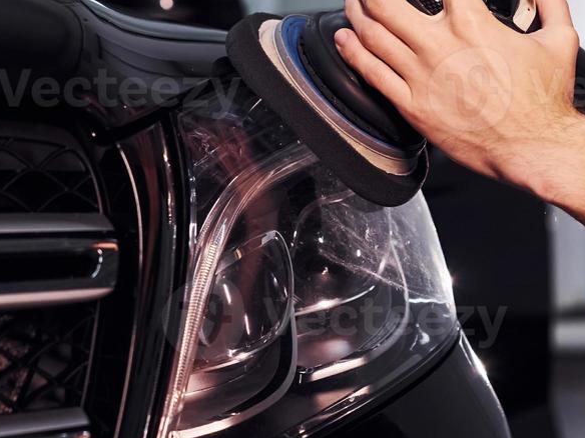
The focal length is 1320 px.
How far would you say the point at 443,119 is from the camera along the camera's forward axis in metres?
0.90

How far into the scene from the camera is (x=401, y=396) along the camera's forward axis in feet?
2.98

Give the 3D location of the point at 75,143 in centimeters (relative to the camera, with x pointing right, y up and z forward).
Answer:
(-14, 5, 87)

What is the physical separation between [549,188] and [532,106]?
6 centimetres

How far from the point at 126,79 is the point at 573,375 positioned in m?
2.62

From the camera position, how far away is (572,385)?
334cm

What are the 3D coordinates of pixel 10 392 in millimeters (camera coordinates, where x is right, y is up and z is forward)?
(-183, -112, 865)

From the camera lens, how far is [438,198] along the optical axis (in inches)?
63.7

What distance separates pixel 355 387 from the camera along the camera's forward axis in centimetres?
89

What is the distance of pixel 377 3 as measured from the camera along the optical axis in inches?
35.6

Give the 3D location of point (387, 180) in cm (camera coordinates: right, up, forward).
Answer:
(6, 3, 90)

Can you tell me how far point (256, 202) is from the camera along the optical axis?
887 mm

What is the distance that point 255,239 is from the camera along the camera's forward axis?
0.89 m

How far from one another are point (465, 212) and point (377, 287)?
0.74m

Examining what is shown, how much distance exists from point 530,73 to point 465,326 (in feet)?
1.17

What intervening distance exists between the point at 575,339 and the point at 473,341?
75.3 inches

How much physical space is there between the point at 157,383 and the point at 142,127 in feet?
0.56

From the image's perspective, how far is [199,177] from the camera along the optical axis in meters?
0.88
